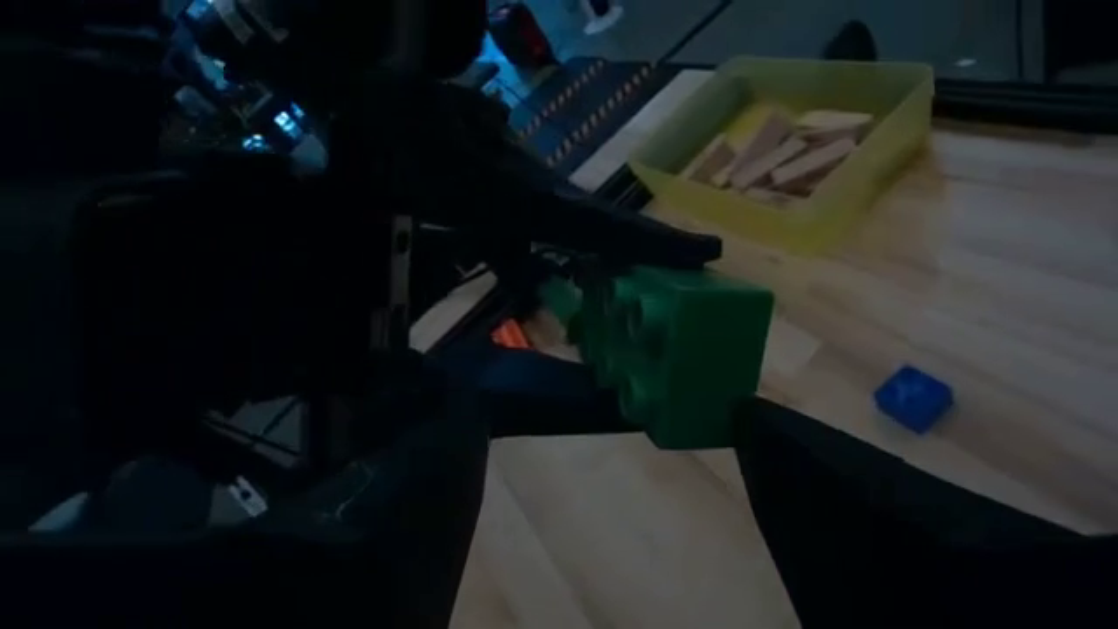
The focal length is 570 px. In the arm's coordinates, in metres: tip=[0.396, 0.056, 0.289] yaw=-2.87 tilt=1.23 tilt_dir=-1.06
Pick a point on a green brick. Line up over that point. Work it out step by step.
Green brick: at (673, 350)
Going straight down, the gripper lands at: (641, 436)
Gap right in the image ≈ 0.013 m
Gap up in the image ≈ 0.007 m
Image right, in the arm's axes = (cos(yaw), sin(yaw)) = (cos(-2.87), sin(-2.87)) = (-0.963, -0.268)
Image up, in the arm's axes = (-sin(yaw), cos(yaw)) = (0.268, -0.963)
Move = gap right * image right + gap up * image up = 0.013 * (-0.963, -0.268) + 0.007 * (0.268, -0.963) = (-0.011, -0.010) m
New position = tip + move = (0.396, 0.056) + (-0.011, -0.010) = (0.385, 0.046) m
Distance to move = sqrt((-0.011)^2 + (-0.010)^2) = 0.015 m
Lined up before moving (within 0.02 m)? 0.015 < 0.02, so yes
